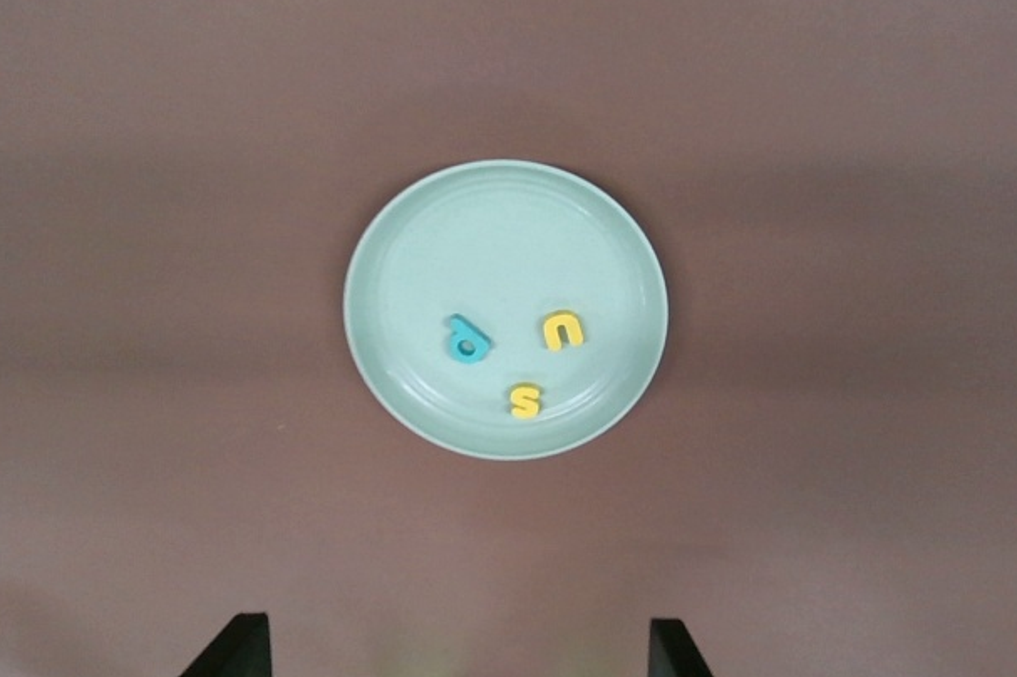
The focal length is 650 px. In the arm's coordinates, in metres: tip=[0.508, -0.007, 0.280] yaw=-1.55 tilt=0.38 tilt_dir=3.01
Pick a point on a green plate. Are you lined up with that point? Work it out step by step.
Green plate: pixel (501, 247)
Going straight down, the gripper lands at: (511, 283)
Gap right in the image ≈ -0.005 m
Gap up in the image ≈ 0.024 m
Image right, in the arm's axes = (cos(yaw), sin(yaw)) = (cos(-1.55), sin(-1.55)) = (0.021, -1.000)
Image up, in the arm's axes = (-sin(yaw), cos(yaw)) = (1.000, 0.021)
Move = gap right × image right + gap up × image up = -0.005 × (0.021, -1.000) + 0.024 × (1.000, 0.021) = (0.024, 0.006) m
Target = tip + move = (0.508, -0.007) + (0.024, 0.006) = (0.532, -0.001) m
Distance to move = √(0.024² + 0.006²) = 0.025 m
Lined up (within 0.02 m)? 0.025 ≥ 0.02, so no
